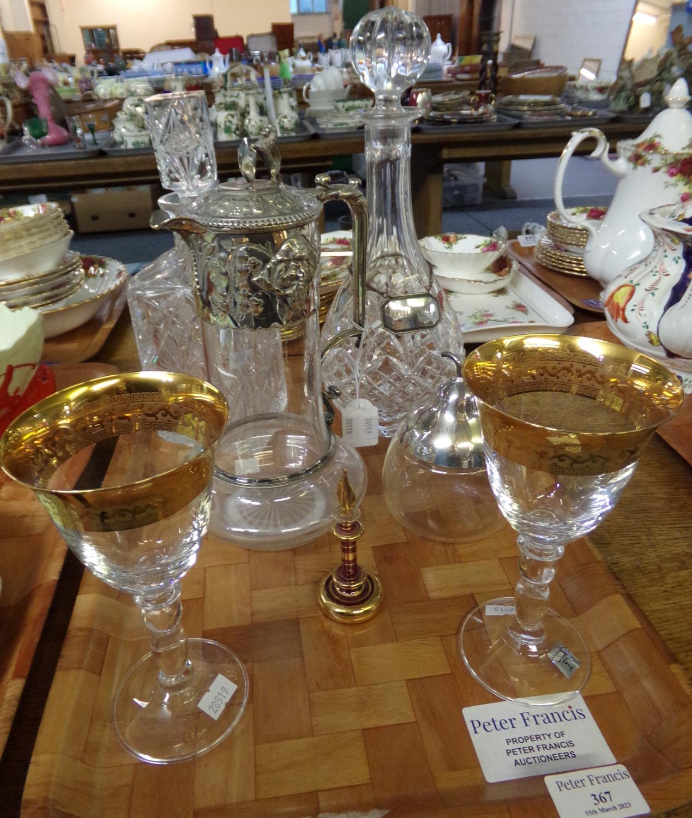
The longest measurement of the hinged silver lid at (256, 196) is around 2.9 inches.
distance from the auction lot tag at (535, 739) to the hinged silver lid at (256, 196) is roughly 13.1 inches
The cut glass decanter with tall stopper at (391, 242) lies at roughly 25.1 inches from the camera.
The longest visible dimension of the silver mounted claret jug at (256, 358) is 10.4 inches.
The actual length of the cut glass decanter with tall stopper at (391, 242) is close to 12.5 inches.
